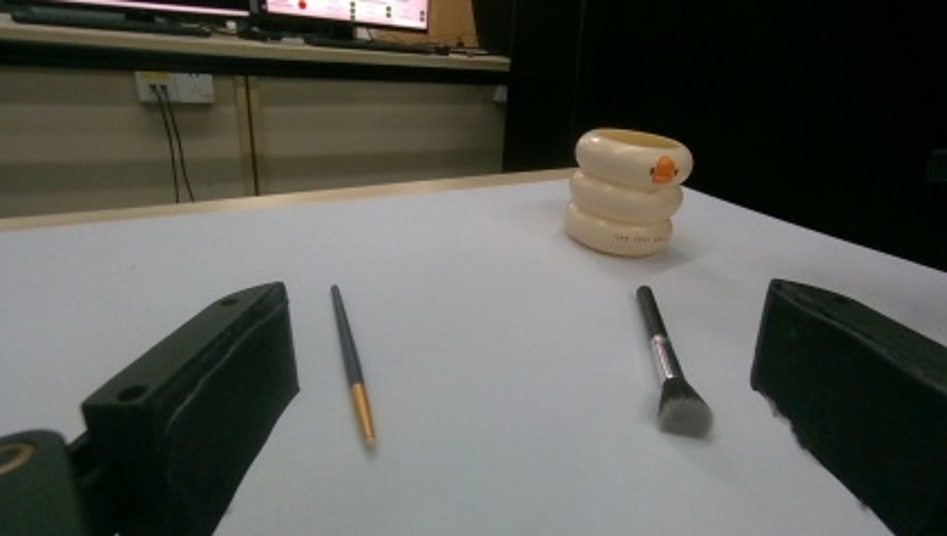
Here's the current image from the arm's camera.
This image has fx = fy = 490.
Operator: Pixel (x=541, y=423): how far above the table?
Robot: 0.0 centimetres.
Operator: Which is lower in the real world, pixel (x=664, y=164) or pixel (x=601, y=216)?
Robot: Pixel (x=601, y=216).
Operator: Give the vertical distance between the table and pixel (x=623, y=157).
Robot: 8.9 centimetres.
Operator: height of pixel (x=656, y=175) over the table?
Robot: 7.9 centimetres.
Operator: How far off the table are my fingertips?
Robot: 11.1 centimetres.
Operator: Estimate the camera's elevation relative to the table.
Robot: 16.4 centimetres.
